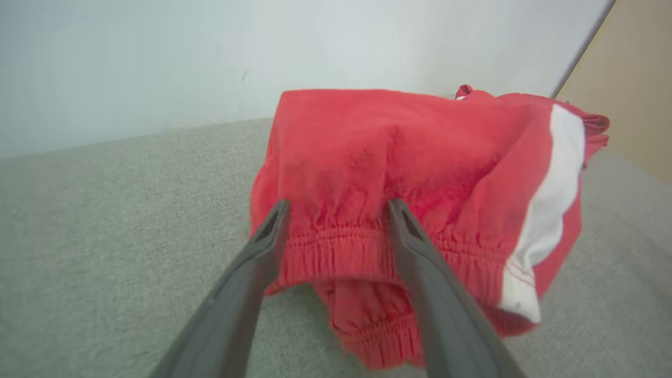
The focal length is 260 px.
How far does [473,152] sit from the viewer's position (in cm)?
10.9

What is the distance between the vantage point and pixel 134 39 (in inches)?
11.57

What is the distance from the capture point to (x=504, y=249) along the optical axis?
0.092 metres

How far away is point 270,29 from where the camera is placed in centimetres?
36.7

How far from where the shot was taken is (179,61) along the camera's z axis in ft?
1.091

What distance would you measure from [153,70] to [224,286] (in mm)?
382

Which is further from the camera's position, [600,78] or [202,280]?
[600,78]

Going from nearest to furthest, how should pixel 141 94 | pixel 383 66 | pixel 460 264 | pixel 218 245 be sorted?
pixel 460 264, pixel 218 245, pixel 141 94, pixel 383 66

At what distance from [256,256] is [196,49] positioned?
1.233 ft

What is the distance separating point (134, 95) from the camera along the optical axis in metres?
0.328

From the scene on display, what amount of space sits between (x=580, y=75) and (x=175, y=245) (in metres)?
1.529

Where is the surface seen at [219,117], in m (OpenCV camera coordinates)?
(-0.187, -0.132, 0.403)

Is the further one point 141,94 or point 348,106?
point 141,94

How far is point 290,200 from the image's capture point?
0.107 metres

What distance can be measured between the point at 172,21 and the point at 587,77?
4.869ft

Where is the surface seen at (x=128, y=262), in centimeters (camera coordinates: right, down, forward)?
(-10.5, 3.2, 12.5)

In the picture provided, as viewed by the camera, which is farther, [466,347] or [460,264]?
[460,264]

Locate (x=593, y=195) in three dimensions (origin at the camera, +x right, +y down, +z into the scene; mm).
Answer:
(282, -4, 266)

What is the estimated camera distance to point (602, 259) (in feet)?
0.643

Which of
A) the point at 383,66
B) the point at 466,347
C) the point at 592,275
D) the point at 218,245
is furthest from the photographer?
the point at 383,66

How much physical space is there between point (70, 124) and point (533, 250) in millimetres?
481

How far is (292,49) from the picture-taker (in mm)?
400
